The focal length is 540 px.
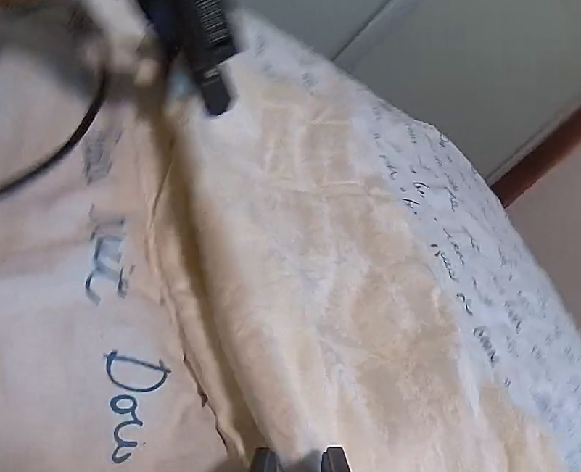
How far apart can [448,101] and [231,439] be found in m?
1.555

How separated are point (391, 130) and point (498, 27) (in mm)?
948

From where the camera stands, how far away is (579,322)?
1546 mm

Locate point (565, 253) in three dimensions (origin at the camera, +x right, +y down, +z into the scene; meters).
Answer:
(0.909, 0.027, 1.644)

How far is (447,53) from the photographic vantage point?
4.592 ft

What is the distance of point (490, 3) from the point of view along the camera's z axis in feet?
4.233

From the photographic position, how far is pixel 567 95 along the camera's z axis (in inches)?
64.04

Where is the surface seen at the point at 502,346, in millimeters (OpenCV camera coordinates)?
(192, 95, 457)

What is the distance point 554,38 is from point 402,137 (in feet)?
3.574

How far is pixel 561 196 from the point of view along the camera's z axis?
170.3 centimetres

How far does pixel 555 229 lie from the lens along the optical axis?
1691 millimetres

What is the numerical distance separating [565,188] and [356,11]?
3.222 feet

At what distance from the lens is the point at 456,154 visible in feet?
2.960

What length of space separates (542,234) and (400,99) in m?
0.697

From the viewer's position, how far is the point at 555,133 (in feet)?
5.727

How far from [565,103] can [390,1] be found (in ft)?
2.668

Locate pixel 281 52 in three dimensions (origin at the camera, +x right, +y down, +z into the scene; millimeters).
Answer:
(-10, -193, 545)

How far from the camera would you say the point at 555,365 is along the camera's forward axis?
54.6 cm
